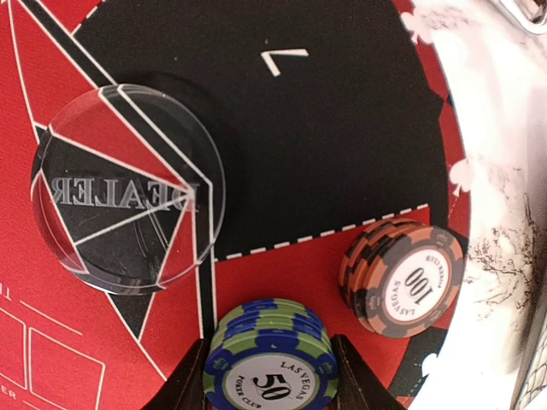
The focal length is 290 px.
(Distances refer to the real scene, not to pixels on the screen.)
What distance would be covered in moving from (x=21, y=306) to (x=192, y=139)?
0.309ft

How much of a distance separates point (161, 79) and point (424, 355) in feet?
0.511

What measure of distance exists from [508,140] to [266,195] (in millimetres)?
117

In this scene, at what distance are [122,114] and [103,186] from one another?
0.071ft

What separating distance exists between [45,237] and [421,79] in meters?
0.137

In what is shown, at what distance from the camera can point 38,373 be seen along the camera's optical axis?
3.45 inches

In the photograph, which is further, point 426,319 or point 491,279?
point 491,279

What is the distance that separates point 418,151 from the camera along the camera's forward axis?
0.307 ft

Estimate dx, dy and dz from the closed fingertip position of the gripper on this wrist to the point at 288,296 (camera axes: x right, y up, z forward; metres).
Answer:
(0.006, 0.020, 0.002)

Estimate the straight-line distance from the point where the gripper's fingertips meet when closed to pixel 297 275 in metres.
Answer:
0.029

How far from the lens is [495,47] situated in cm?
9.5

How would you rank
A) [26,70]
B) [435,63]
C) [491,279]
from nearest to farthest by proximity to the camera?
[26,70] → [435,63] → [491,279]

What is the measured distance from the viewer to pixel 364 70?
0.086m

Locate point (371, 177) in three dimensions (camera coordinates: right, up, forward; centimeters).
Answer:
(3.4, 0.8, 9.3)

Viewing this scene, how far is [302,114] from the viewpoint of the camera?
0.086 m

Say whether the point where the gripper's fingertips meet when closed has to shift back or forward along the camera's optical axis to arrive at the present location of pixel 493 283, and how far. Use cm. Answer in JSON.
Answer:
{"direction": "forward", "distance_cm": 2.3}

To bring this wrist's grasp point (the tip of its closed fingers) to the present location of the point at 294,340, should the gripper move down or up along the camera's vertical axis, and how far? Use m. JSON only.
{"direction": "up", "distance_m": 0.017}

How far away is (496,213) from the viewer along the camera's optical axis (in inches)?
4.27

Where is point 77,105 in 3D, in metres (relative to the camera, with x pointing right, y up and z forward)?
(-0.056, 0.029, 0.072)

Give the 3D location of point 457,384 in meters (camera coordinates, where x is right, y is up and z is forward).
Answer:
(0.116, -0.110, 0.128)

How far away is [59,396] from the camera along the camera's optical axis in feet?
0.299

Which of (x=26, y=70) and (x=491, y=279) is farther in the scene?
(x=491, y=279)

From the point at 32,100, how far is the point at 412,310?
0.470 ft

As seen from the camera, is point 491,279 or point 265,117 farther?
point 491,279

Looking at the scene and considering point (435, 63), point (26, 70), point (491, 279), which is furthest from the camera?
point (491, 279)

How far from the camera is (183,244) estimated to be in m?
0.084

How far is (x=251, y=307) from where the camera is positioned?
8.6 cm
